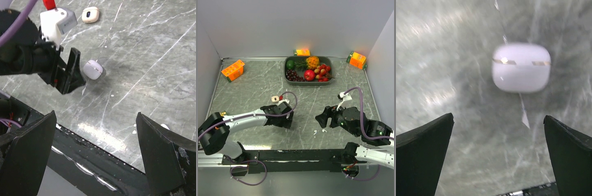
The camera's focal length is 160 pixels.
- Distance of the point at (580, 52) from the lens? I need it in centimeters.
- about 15.5 centimetres
- Distance from camera: which is greater, the charging case at (521, 67) or the point at (499, 151)?
- the point at (499, 151)
- depth of the point at (556, 28)
I need it in centimeters.
- about 14.7 centimetres
